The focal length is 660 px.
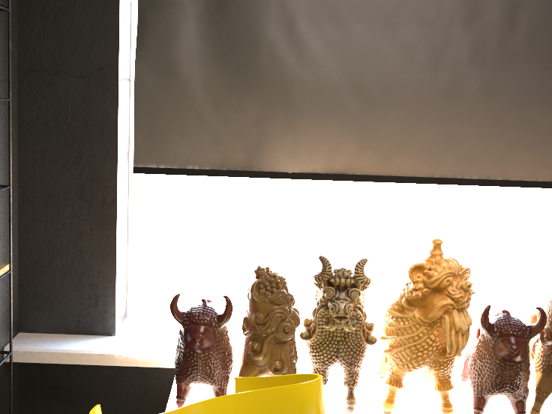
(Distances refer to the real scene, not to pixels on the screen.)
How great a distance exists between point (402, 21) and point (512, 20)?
467 millimetres

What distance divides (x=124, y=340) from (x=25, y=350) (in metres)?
0.41

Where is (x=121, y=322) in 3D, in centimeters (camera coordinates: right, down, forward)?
(-73, 54, 311)

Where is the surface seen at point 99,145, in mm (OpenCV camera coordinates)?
(-769, -269, 2849)

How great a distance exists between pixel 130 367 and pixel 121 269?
441 millimetres

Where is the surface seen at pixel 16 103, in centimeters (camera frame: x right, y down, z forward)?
(-112, -44, 279)

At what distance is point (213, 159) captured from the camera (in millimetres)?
2882

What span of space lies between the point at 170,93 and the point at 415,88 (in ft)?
3.45

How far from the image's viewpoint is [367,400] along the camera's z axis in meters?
2.55

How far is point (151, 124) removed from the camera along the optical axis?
284 centimetres

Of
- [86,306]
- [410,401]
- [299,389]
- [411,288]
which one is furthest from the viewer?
[86,306]

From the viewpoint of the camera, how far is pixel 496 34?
2842 millimetres

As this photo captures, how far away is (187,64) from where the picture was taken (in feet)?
9.18

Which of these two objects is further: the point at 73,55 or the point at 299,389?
the point at 73,55

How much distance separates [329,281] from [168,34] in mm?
1267

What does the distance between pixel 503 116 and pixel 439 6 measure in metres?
0.55

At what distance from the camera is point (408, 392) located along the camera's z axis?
104 inches

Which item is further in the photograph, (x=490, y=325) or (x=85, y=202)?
(x=85, y=202)

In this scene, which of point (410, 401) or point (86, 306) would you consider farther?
point (86, 306)

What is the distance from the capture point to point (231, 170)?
9.48ft

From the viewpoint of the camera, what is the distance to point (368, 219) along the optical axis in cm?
323

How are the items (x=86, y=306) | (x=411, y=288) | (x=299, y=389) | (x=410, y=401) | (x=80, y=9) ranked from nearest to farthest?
(x=299, y=389) → (x=411, y=288) → (x=410, y=401) → (x=80, y=9) → (x=86, y=306)

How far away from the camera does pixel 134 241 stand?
321 cm
